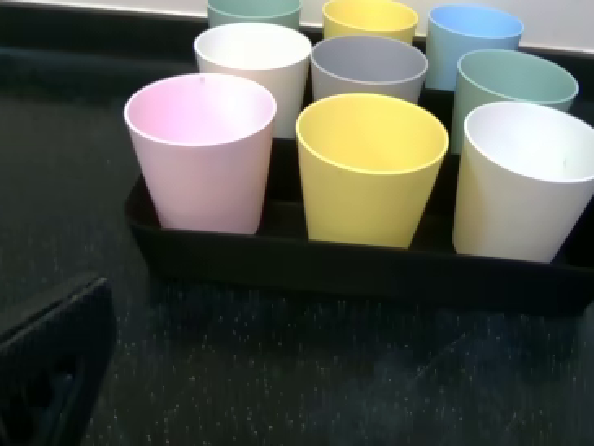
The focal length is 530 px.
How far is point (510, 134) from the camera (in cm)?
29.8
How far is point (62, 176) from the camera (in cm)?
35.7
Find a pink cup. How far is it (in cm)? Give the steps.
Location: (197, 114)
Endpoints: (191, 227), (203, 73)
Span in pixels = √((203 − 191)² + (227 − 73)²) = 154 px
Real span ≈ 8.6 cm
Depth = focal length × real span / span in pixels = 530 × 8.6 / 154 = 29.6 cm
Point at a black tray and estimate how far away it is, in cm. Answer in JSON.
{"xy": [270, 259], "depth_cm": 26.7}
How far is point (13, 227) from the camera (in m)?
0.313
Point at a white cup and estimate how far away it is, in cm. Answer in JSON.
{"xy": [537, 155], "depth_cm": 29.7}
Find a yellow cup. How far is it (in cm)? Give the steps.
Location: (371, 137)
Endpoints: (362, 242), (375, 95)
Span in pixels = √((375 − 362)² + (242 − 95)²) = 148 px
Real span ≈ 8.1 cm
Depth = focal length × real span / span in pixels = 530 × 8.1 / 148 = 29.0 cm
